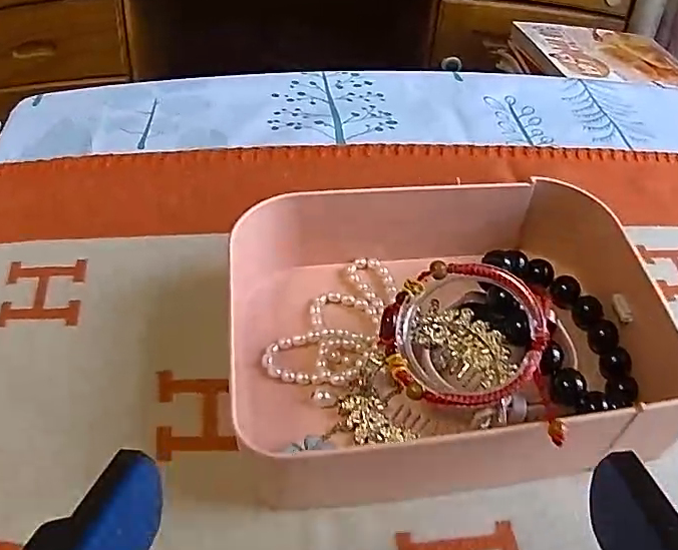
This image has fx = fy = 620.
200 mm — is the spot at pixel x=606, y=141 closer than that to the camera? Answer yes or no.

no

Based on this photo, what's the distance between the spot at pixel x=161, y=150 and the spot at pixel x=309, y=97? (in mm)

114

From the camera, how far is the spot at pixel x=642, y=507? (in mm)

86

